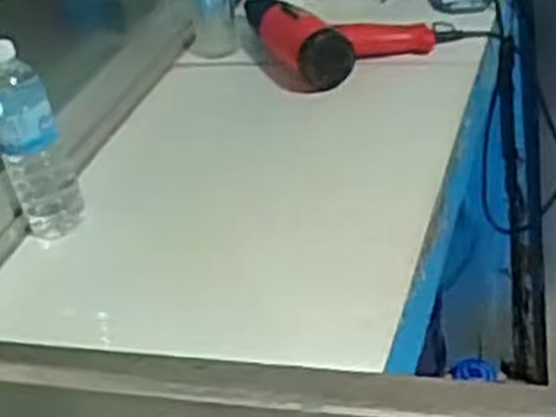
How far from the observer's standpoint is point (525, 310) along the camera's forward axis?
177.6 cm

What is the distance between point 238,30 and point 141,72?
0.468ft

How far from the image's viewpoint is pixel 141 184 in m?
1.106

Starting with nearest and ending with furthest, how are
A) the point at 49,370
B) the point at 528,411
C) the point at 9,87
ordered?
the point at 528,411 → the point at 49,370 → the point at 9,87

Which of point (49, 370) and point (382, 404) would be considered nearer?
point (382, 404)

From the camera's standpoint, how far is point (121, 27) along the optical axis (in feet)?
4.478

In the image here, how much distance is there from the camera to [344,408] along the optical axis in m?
0.694

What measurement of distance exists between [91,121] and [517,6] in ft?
2.070

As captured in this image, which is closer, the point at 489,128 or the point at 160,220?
the point at 160,220

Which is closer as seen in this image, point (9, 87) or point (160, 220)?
point (9, 87)

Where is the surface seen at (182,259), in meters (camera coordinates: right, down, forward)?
(-0.108, 0.057, 1.103)

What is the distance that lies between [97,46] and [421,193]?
1.558ft

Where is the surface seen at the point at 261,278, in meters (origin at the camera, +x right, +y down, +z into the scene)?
(-0.018, 0.081, 1.127)

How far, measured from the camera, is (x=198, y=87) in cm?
124.6

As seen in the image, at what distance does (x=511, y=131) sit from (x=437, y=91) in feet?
1.050

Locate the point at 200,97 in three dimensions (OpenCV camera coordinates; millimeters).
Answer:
(-99, -143, 1234)

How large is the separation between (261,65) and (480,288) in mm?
697

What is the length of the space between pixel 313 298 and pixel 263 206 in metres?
0.127

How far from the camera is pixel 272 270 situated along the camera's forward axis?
1131 mm

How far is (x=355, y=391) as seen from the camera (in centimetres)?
69.8

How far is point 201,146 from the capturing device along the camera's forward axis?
1.163 meters

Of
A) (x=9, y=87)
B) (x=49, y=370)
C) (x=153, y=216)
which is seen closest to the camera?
(x=49, y=370)

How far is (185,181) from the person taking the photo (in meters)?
1.133
